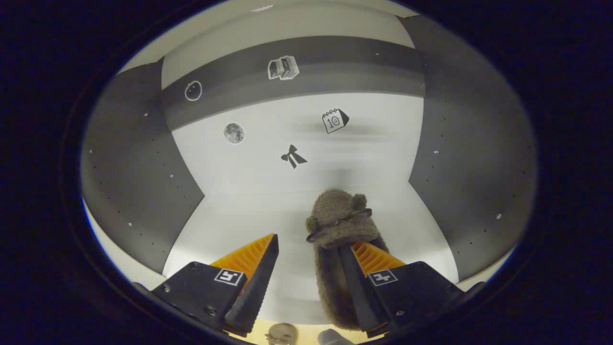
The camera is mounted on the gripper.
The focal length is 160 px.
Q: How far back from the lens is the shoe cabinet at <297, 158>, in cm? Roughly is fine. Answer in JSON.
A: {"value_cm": 27}
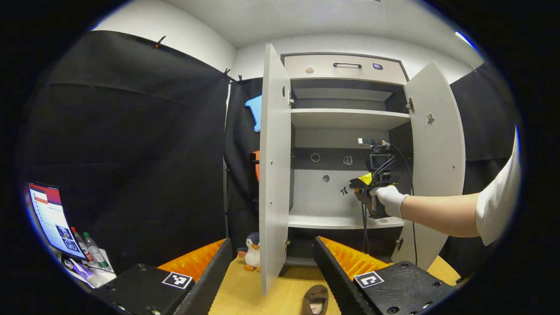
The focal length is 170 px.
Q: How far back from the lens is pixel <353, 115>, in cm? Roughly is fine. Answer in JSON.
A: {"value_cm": 56}
